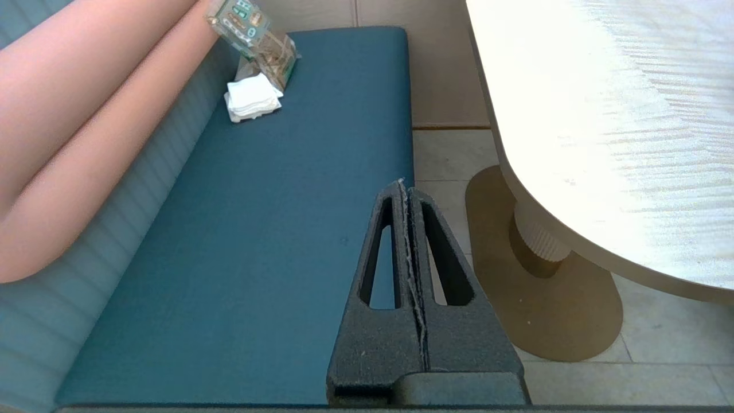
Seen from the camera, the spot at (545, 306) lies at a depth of 105.5 cm.
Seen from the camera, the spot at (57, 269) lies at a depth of 55.0 cm.
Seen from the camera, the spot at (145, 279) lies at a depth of 65.6 cm.
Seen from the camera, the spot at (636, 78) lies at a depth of 44.4 cm.
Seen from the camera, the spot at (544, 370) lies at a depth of 96.3 cm.
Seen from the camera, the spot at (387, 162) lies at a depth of 82.0 cm.
